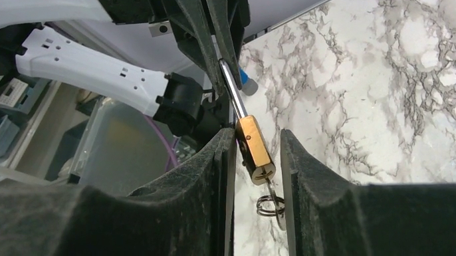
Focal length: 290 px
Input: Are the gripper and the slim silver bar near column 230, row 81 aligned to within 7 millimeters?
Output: No.
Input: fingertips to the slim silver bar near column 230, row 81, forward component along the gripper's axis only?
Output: About 1.3 inches.
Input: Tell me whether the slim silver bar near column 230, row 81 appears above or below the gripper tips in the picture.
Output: Above.
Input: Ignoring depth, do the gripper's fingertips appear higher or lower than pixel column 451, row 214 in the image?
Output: Higher.
